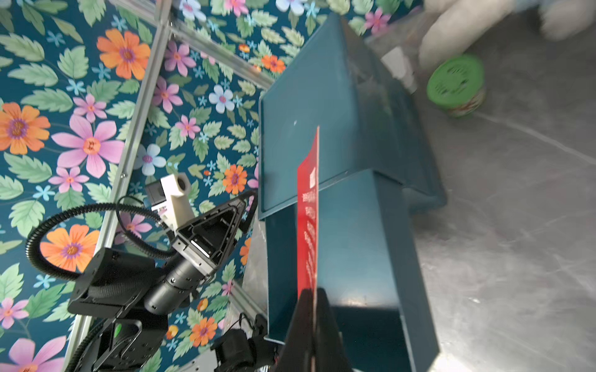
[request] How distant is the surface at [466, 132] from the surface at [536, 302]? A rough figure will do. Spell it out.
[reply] twenty-two centimetres
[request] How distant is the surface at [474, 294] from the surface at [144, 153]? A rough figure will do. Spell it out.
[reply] eighty-two centimetres
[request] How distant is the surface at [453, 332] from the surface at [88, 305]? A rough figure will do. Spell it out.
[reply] forty-seven centimetres
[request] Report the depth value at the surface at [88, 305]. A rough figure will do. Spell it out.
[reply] twenty-five centimetres
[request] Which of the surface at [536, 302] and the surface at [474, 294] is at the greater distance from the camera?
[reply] the surface at [474, 294]
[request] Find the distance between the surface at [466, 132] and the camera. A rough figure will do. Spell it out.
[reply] thirty-two centimetres
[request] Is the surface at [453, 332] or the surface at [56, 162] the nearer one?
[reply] the surface at [453, 332]
